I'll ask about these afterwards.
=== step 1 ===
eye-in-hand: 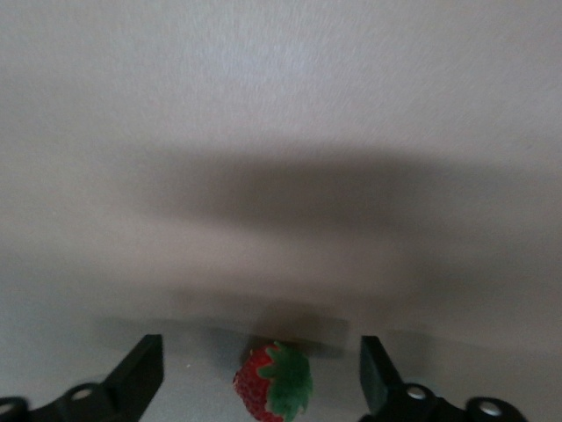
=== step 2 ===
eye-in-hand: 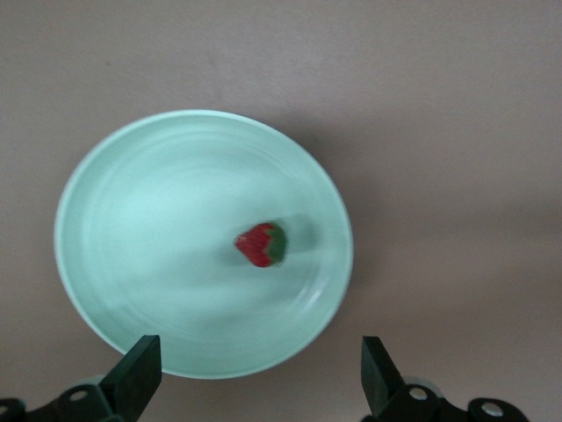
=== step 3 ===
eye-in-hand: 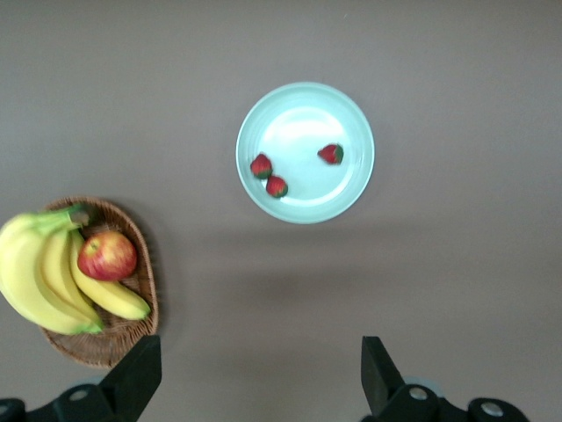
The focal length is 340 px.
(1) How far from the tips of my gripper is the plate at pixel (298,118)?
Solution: about 39 centimeters
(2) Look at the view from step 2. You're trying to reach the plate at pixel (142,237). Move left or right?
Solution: left
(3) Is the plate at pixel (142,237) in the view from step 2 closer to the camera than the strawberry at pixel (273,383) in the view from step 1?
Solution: no
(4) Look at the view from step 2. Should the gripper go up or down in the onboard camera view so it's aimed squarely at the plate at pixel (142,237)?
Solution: up
